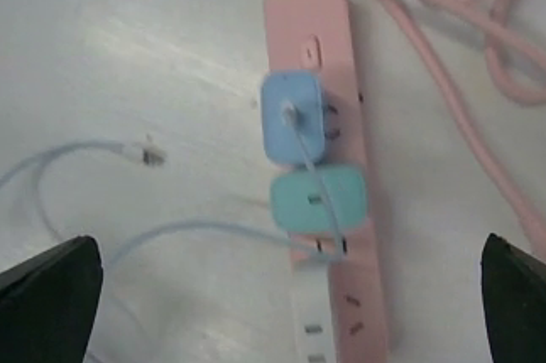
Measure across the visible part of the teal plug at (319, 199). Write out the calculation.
Physical size ≈ 4.4 cm
Opposite edges: (270, 205), (366, 194)
Apparent size = √((366 − 270)² + (205 − 194)²) = 97 px
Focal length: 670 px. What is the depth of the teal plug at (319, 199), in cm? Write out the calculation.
Depth = focal length × physical size ÷ apparent size = 670 × 4.4 ÷ 97 = 30.4 cm
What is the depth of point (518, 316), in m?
0.12
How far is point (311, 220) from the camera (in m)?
0.30
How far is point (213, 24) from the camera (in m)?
0.38
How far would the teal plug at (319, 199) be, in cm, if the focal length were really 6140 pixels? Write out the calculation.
Depth = focal length × physical size ÷ apparent size = 6140 × 4.4 ÷ 97 = 278.5 cm
